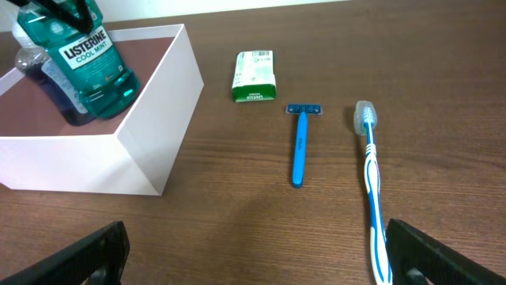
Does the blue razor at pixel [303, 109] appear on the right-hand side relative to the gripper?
yes

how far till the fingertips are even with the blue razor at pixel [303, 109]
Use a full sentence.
The fingertips would draw level with the blue razor at pixel [303, 109] after a forward move of 0.227 meters.

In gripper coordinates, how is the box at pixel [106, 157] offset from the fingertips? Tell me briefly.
Go 0.123 meters left, 0.031 meters down and 0.119 meters forward.

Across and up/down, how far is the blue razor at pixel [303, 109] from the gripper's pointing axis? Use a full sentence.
It's 0.062 meters right and 0.023 meters down in the gripper's frame.

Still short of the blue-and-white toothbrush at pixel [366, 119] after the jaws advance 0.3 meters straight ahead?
no

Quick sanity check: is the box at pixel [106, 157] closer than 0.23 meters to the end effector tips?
yes

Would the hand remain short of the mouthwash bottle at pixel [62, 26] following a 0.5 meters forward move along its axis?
no

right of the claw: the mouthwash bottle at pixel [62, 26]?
no

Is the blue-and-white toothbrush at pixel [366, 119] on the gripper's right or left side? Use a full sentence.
To reach the blue-and-white toothbrush at pixel [366, 119], the hand has to go right.

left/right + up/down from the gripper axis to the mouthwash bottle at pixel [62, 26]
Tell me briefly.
Move 0.191 meters left and 0.070 meters up.

